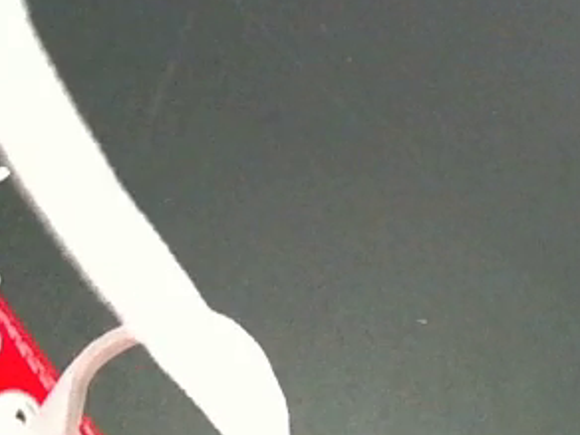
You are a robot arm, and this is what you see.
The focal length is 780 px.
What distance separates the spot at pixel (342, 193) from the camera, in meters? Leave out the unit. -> 0.259
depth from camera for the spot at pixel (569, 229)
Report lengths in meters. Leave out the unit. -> 0.312
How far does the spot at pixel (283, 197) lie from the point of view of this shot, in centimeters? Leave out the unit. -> 24.6
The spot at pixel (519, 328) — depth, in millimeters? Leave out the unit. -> 278
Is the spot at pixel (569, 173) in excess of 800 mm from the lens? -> Nope.
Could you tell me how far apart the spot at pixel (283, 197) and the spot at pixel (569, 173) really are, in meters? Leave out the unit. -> 0.142
